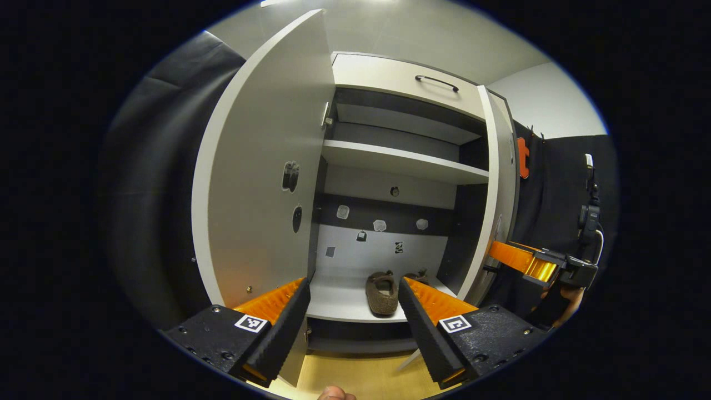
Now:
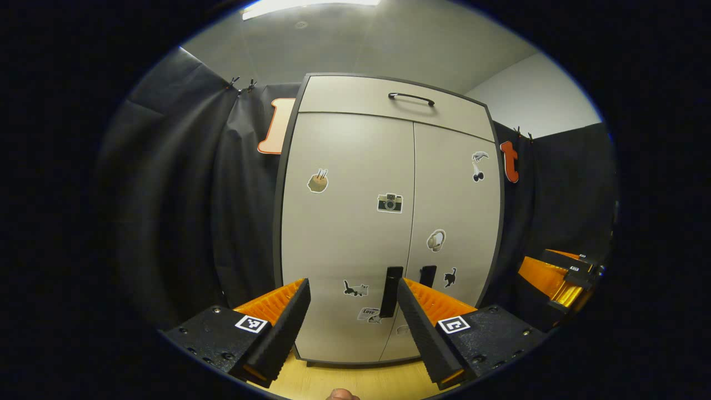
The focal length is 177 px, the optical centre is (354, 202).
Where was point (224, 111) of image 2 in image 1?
hidden
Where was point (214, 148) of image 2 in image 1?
hidden
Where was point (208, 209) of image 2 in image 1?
hidden
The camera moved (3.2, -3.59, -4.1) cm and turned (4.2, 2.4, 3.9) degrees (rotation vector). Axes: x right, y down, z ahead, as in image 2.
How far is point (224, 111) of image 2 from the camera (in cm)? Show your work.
In image 1: hidden, so can't triangulate
Depth by eye ≈ 53.5 cm
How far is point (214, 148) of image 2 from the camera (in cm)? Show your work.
In image 1: hidden, so can't triangulate
Depth by eye ≈ 50.9 cm
